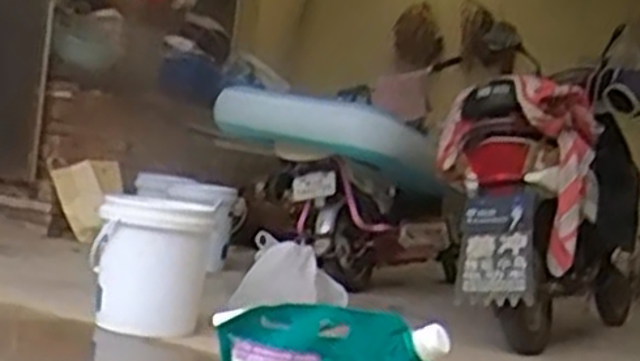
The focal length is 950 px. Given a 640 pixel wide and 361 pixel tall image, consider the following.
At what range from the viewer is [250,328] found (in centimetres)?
112.1

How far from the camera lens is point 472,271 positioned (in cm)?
282.5

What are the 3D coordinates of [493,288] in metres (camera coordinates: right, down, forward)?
(0.507, 0.316, 2.751)

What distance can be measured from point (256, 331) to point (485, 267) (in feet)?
5.830

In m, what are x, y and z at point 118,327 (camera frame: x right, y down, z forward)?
(-0.515, 0.377, 2.430)

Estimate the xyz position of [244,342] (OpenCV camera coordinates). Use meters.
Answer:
(-0.088, 0.191, 1.116)

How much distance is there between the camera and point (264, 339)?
1.112 m

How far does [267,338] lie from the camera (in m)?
1.115

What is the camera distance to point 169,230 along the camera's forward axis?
2.417 meters

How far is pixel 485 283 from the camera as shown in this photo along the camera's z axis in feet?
9.121

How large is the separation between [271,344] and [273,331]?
16 mm

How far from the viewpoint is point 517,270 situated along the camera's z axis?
9.026ft

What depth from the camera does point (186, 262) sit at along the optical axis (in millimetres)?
2416

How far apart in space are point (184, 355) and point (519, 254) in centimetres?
103.9

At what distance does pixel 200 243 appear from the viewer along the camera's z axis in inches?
95.23
